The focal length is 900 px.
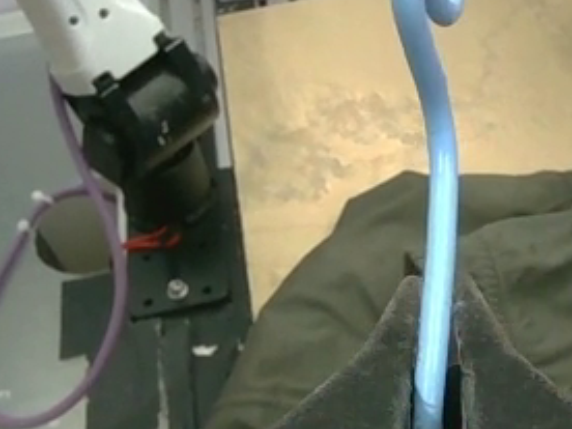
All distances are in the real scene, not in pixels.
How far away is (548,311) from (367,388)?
45.2 centimetres

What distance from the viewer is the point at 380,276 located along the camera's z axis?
1.912 ft

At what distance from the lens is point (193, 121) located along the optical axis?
1.978 ft

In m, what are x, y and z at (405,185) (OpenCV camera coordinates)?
(0.085, -0.020, 0.626)

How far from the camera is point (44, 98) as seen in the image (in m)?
0.81

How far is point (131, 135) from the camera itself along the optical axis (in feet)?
1.90

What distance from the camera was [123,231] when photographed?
0.68 metres

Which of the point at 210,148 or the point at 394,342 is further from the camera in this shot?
the point at 210,148

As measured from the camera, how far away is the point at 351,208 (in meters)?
0.63

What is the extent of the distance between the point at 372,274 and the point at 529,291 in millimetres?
108

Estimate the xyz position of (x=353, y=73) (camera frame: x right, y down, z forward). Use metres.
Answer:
(0.060, -0.122, 0.778)

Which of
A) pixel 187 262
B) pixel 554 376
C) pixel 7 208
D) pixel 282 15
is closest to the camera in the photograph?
pixel 554 376

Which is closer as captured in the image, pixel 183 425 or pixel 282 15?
pixel 183 425

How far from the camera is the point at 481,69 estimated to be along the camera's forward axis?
749 millimetres

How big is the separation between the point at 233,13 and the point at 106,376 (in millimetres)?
388

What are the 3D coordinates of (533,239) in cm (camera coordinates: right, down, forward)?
(15.0, 1.5, 52.8)

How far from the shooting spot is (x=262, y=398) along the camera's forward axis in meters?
0.54

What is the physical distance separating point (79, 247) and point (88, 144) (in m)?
0.11

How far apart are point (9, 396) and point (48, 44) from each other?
0.23m

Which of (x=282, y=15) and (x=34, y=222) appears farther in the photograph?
(x=282, y=15)

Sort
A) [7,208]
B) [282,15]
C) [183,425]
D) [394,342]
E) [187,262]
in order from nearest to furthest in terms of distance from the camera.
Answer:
[394,342] → [183,425] → [187,262] → [7,208] → [282,15]

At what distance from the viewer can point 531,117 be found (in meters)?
0.70

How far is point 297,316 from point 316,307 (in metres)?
0.01
